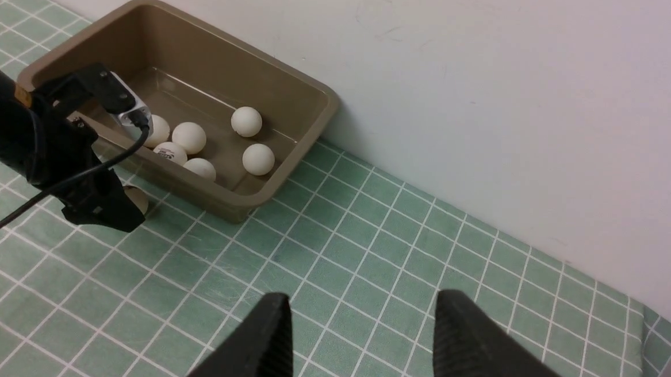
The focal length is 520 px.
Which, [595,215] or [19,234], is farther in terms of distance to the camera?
[595,215]

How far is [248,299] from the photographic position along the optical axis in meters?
0.57

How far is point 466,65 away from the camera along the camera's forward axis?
56.8 cm

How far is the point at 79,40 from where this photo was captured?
0.61 meters

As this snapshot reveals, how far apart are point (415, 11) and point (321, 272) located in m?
0.31

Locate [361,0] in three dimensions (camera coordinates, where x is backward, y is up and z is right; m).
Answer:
(-0.570, 0.205, 0.029)

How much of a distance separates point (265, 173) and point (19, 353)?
0.31 meters

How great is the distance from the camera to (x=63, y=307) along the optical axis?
515mm

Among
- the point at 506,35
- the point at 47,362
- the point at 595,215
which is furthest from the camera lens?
the point at 595,215

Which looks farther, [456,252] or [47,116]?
[456,252]

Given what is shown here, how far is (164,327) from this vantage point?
20.70 inches

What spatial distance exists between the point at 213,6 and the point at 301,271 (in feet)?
1.15

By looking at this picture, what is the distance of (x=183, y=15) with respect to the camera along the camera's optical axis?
67.9cm

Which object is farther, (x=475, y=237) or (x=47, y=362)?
(x=475, y=237)

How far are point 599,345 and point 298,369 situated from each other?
37.7 centimetres

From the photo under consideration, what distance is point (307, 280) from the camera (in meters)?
0.60

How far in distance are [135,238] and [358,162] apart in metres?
0.31

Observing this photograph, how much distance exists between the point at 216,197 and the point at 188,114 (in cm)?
22.4

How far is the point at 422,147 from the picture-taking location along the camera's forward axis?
67.6 centimetres

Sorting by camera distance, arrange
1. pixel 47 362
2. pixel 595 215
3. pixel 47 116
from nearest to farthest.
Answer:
1. pixel 47 116
2. pixel 47 362
3. pixel 595 215

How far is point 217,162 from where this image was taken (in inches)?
26.17

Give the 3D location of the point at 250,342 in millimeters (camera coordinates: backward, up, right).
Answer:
(-91, -27, -15)

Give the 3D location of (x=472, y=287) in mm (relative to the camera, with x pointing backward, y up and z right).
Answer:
(-646, -123, 171)
